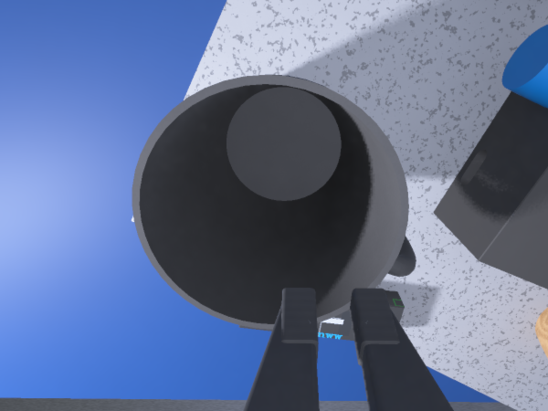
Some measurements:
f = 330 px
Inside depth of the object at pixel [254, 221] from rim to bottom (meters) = 0.121
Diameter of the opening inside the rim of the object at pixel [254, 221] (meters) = 0.093
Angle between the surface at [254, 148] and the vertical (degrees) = 90
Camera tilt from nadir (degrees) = 23
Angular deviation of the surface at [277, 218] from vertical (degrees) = 5
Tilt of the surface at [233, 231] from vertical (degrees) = 3
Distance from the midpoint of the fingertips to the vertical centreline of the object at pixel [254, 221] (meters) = 0.021
